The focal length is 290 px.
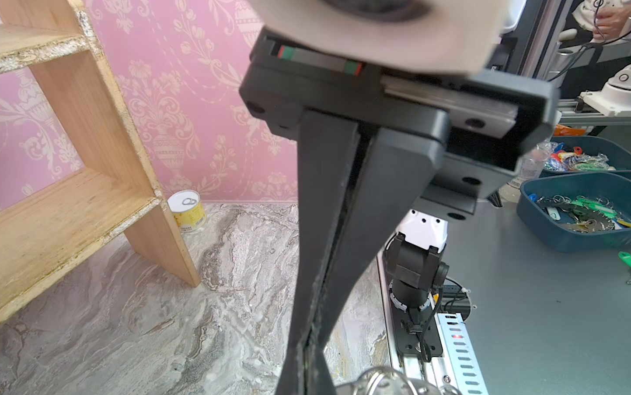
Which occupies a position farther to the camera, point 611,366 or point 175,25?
point 175,25

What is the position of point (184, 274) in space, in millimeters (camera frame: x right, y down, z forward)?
(-256, 140, 569)

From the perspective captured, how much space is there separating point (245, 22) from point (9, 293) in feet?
1.770

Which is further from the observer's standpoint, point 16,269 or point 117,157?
point 117,157

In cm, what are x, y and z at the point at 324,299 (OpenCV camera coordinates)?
(0.3, 3.1, 9.7)

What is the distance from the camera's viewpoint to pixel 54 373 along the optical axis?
464mm

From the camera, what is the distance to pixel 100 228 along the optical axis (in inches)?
15.60

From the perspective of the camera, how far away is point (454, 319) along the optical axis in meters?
0.512

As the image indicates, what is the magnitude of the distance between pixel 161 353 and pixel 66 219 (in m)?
0.246

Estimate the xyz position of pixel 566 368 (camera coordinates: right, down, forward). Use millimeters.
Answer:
(371, 237, 450)

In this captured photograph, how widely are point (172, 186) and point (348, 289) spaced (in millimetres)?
843

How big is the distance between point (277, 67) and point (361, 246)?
6.2 centimetres

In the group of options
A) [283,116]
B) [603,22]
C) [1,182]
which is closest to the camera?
[283,116]

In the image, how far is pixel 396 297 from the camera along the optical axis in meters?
0.514

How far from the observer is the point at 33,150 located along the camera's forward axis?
617 millimetres

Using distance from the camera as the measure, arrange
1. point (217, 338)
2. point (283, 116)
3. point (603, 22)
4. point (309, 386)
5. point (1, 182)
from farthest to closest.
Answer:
point (603, 22) → point (1, 182) → point (217, 338) → point (283, 116) → point (309, 386)

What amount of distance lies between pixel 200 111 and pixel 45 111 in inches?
13.26

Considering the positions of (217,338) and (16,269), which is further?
(217,338)

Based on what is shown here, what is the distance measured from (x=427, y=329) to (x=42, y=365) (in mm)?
636

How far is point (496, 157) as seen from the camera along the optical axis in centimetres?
10.4

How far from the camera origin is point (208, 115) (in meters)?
0.699

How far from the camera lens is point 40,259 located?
14.03 inches
